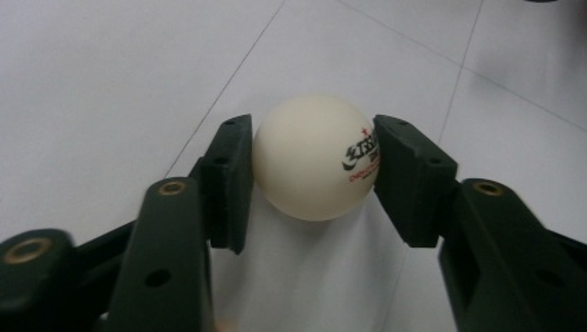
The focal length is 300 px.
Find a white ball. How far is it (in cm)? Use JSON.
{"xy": [313, 158], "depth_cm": 7.1}
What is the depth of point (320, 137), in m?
0.072
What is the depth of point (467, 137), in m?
0.136
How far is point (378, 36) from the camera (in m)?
0.147
